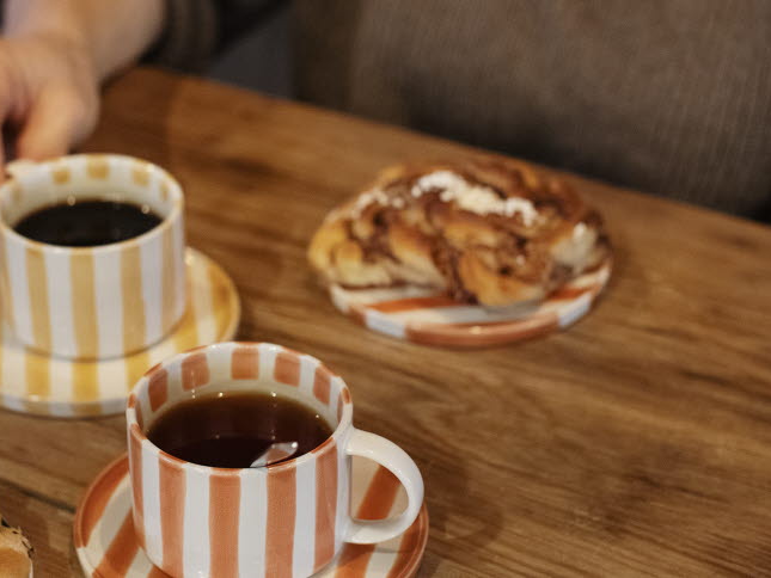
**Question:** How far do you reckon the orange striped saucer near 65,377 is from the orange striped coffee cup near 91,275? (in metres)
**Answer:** 0.055 m

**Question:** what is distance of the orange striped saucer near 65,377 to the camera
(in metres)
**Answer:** 0.833 m

